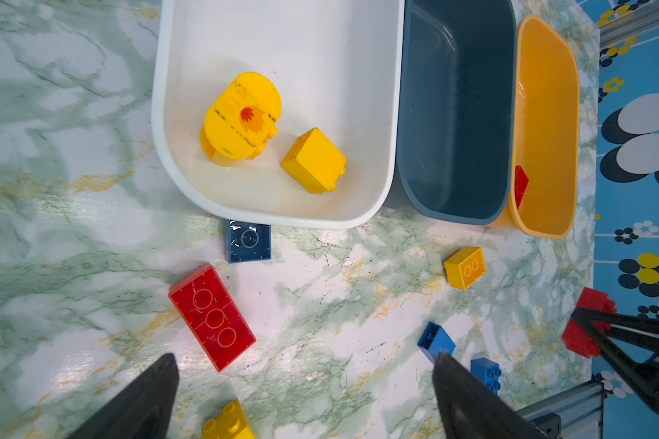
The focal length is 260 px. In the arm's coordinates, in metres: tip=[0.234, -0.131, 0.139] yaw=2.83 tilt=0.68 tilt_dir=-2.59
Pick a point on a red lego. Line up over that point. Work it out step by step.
Red lego: pixel (200, 297)
Going straight down, the gripper lands at: (230, 297)
Gap right in the image: about -0.020 m
Gap up in the image: about 0.001 m
Image right, in the arm's axes = (cos(yaw), sin(yaw)) = (cos(2.83), sin(2.83)) = (-0.952, 0.307)
Image up, in the arm's axes = (-sin(yaw), cos(yaw)) = (-0.307, -0.952)
Move = gap right * image right + gap up * image up = -0.020 * (-0.952, 0.307) + 0.001 * (-0.307, -0.952) = (0.019, -0.007) m
Target = tip + move = (0.234, -0.131) + (0.019, -0.007) = (0.253, -0.138) m
Length of the move = sqrt(0.019^2 + (-0.007)^2) = 0.02025 m
Lined up before the move (within 0.02 m)? 0.02025 >= 0.02, so no
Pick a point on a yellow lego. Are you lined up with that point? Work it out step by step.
Yellow lego: pixel (315, 161)
Going straight down, the gripper lands at: (230, 297)
Gap right in the image: about 0.062 m
Gap up in the image: about 0.097 m
Image right, in the arm's axes = (cos(yaw), sin(yaw)) = (cos(2.83), sin(2.83)) = (-0.952, 0.307)
Image up, in the arm's axes = (-sin(yaw), cos(yaw)) = (-0.307, -0.952)
Move = gap right * image right + gap up * image up = 0.062 * (-0.952, 0.307) + 0.097 * (-0.307, -0.952) = (-0.089, -0.073) m
Target = tip + move = (0.234, -0.131) + (-0.089, -0.073) = (0.145, -0.204) m
Length of the move = sqrt((-0.089)^2 + (-0.073)^2) = 0.115 m
Lined up (within 0.02 m)? 0.115 >= 0.02, so no
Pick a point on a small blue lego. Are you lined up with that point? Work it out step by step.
Small blue lego: pixel (434, 343)
Going straight down, the gripper lands at: (230, 297)
Gap right in the image: about 0.229 m
Gap up in the image: about -0.075 m
Image right, in the arm's axes = (cos(yaw), sin(yaw)) = (cos(2.83), sin(2.83)) = (-0.952, 0.307)
Image up, in the arm's axes = (-sin(yaw), cos(yaw)) = (-0.307, -0.952)
Move = gap right * image right + gap up * image up = 0.229 * (-0.952, 0.307) + (-0.075) * (-0.307, -0.952) = (-0.195, 0.142) m
Target = tip + move = (0.234, -0.131) + (-0.195, 0.142) = (0.039, 0.011) m
Length of the move = sqrt((-0.195)^2 + 0.142^2) = 0.241 m
Lined up (within 0.02 m)? 0.241 >= 0.02, so no
